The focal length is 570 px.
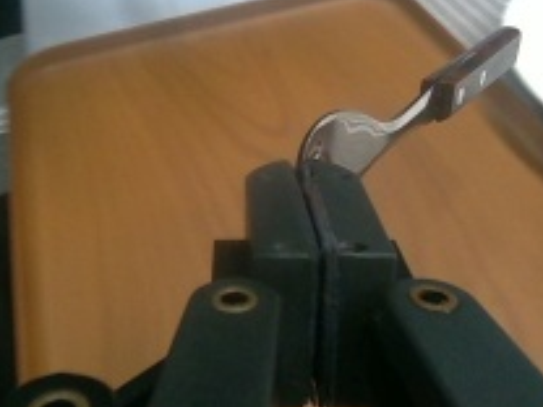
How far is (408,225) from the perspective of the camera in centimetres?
26.5

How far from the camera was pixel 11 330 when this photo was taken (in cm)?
23.9

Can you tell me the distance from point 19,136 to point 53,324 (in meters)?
0.12

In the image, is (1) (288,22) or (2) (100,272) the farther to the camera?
(1) (288,22)

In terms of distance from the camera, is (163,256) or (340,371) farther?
(163,256)

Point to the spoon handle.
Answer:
(473, 71)

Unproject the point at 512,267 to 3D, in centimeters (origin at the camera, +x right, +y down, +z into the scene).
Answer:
(10.3, 2.7, 24.8)

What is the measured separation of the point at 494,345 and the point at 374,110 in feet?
0.86

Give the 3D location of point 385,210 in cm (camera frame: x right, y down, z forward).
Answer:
(5.3, 0.3, 27.2)

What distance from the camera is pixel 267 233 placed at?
8.8 centimetres

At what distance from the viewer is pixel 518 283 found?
0.798 feet

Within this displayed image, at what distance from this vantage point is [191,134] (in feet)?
1.02

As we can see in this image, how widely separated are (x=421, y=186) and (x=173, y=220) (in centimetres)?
12.1

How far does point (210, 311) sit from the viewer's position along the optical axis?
71 millimetres

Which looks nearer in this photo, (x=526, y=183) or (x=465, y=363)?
(x=465, y=363)

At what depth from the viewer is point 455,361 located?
0.06 m

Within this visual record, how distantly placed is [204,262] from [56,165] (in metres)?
0.11

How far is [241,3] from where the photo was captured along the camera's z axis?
1.234 feet
